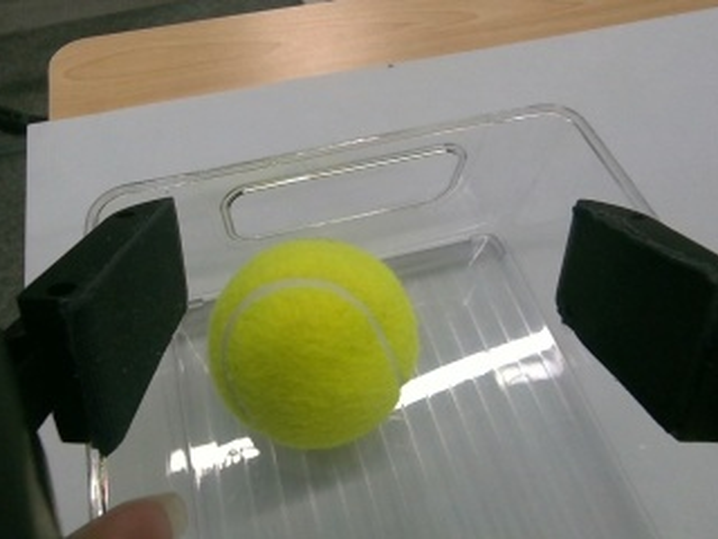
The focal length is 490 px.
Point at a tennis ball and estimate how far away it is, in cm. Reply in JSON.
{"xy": [313, 324], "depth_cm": 12.7}
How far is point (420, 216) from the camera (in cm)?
22.5
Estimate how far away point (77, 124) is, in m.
0.258
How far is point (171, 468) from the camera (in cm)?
16.3
